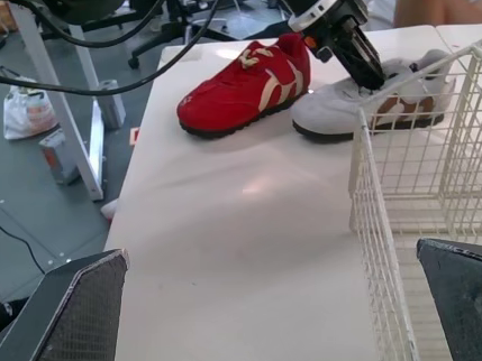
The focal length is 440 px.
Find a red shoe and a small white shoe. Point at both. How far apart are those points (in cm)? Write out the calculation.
Red shoe: at (263, 81), depth ≈ 45.2 cm
Small white shoe: at (326, 113), depth ≈ 41.8 cm
Difference across the image ≈ 7.3 cm
Depth difference = 45.2 - 41.8 = 3.4 cm
Total distance = sqrt(difference across the image^2 + depth difference^2) = sqrt(7.3^2 + 3.4^2) = 8.1 cm
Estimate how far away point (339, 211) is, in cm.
37.1
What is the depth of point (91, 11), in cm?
33.4
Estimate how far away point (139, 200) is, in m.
0.408
